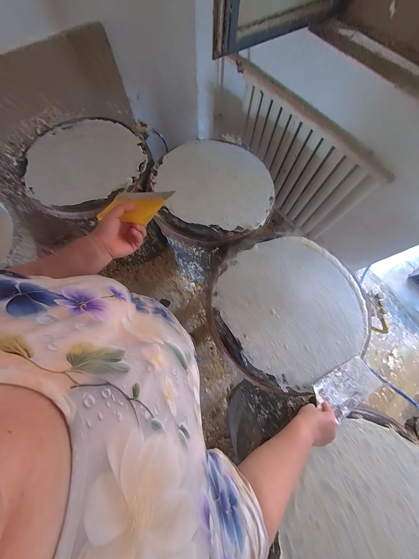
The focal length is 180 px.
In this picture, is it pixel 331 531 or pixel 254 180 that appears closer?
pixel 331 531

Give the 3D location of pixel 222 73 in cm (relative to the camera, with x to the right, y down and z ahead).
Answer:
(7.4, -122.0, 106.2)

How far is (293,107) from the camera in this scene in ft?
2.838

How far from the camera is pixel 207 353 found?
4.232ft

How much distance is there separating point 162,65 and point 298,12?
896 mm

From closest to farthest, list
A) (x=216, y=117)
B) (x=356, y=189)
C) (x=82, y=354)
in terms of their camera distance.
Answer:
(x=82, y=354)
(x=356, y=189)
(x=216, y=117)

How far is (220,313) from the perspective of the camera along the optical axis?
0.647 m

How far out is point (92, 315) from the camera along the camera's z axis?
22.8cm

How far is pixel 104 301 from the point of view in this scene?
25.8 centimetres

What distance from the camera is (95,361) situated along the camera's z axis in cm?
19.2

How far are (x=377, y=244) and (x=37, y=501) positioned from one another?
148.9 centimetres

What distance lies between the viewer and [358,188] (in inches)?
35.72

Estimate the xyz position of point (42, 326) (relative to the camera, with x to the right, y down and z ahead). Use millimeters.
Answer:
(-168, 47, 180)

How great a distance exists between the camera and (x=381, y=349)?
1301mm

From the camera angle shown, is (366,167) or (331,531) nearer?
(331,531)

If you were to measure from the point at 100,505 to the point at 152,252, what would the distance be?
1458 millimetres

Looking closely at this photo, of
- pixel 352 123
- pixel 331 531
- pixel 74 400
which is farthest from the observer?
pixel 352 123

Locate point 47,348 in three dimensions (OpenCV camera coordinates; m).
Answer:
(-0.153, 0.065, 0.170)

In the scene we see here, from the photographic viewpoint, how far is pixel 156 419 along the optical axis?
0.192 meters

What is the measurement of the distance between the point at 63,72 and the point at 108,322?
1.669 m

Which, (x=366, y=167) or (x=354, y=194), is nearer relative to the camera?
(x=366, y=167)

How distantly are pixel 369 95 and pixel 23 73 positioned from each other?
1693 millimetres

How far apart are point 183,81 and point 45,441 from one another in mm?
1869
